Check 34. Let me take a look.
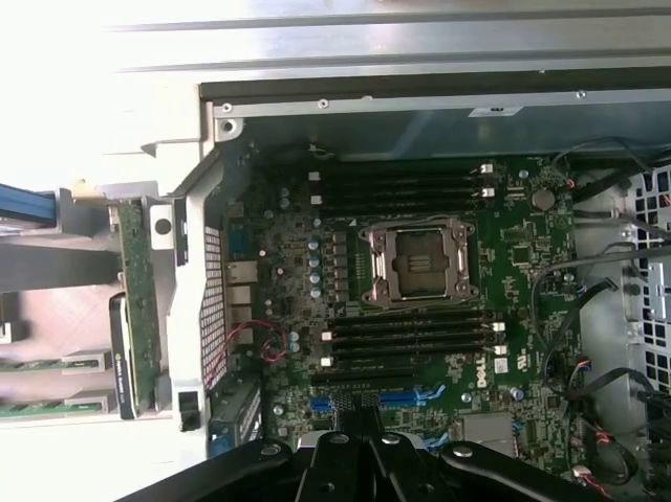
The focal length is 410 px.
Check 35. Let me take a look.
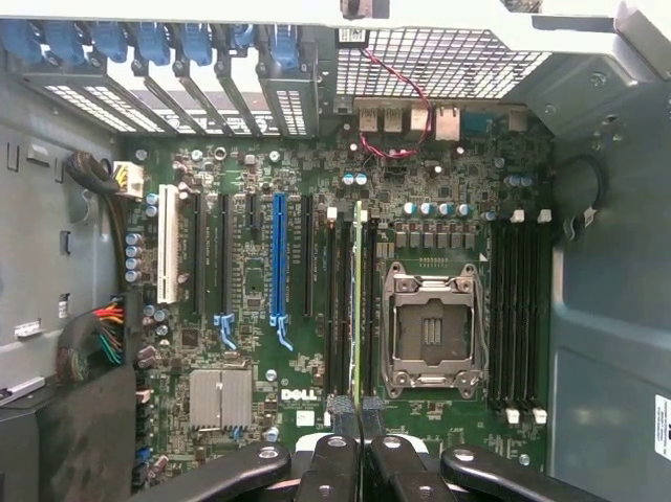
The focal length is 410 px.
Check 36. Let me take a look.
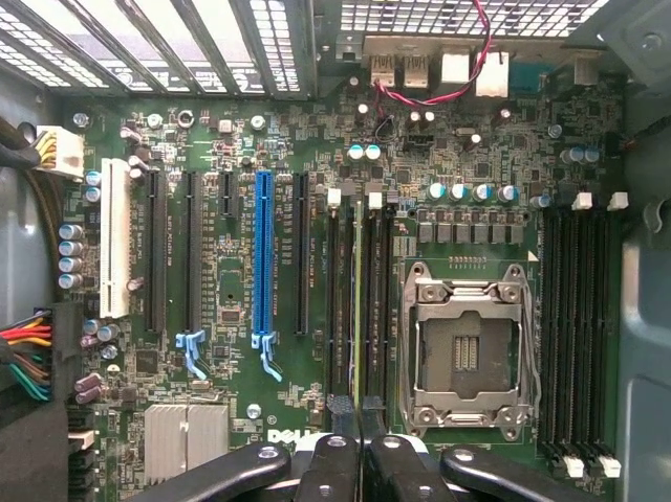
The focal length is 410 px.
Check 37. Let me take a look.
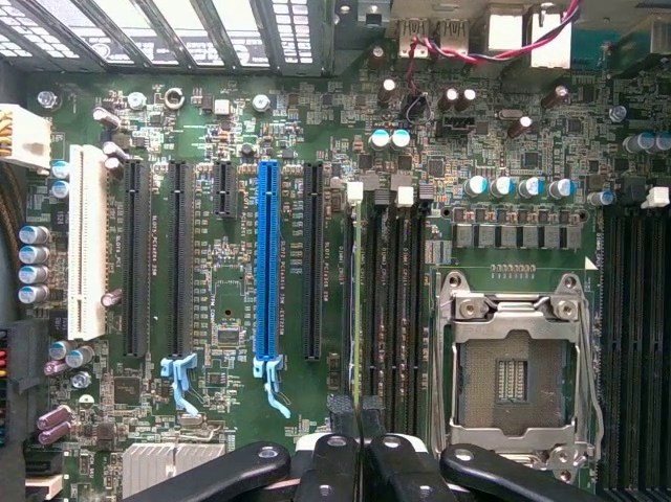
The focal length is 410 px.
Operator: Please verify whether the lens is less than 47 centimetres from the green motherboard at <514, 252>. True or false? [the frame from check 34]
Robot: true
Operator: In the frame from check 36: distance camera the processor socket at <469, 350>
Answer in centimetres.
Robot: 24.0 centimetres
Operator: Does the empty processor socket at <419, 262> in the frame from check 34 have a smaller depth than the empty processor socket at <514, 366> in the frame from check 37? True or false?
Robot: false
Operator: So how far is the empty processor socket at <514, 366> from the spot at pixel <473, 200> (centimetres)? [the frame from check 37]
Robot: 8.2 centimetres
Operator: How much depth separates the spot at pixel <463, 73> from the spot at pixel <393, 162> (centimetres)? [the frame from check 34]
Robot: 14.5 centimetres
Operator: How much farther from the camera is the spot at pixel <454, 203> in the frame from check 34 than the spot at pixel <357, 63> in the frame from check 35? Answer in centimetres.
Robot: 13.0 centimetres
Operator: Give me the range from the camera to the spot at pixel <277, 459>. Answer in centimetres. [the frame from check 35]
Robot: 8.6 centimetres
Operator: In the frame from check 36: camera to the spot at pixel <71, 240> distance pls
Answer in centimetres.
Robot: 23.2 centimetres
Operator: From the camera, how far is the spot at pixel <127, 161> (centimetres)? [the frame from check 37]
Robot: 18.7 centimetres
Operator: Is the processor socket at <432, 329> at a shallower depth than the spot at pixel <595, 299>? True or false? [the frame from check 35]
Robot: false
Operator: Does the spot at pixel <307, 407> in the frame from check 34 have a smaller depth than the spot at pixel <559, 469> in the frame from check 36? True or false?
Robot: false
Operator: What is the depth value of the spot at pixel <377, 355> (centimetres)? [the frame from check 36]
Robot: 23.8 centimetres
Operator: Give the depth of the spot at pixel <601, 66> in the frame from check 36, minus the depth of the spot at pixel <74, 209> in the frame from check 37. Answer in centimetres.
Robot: 4.6 centimetres
